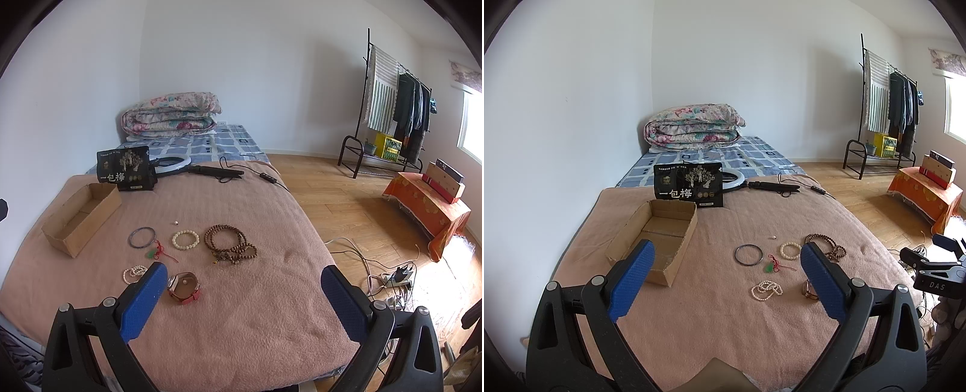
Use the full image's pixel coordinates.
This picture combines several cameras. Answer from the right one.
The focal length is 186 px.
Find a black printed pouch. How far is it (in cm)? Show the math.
Location: (688, 185)
Edges: (653, 185), (723, 185)
Apparent size = 723 - 653 = 70 px
Actual size: about 23.9 cm
Distance from the camera = focal length * actual size / apparent size = 186 * 23.9 / 70 = 63.5 cm
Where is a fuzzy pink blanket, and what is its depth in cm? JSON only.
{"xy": [725, 317], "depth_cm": 29.3}
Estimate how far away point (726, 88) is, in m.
1.621
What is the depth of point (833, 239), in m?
0.467
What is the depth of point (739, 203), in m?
0.662
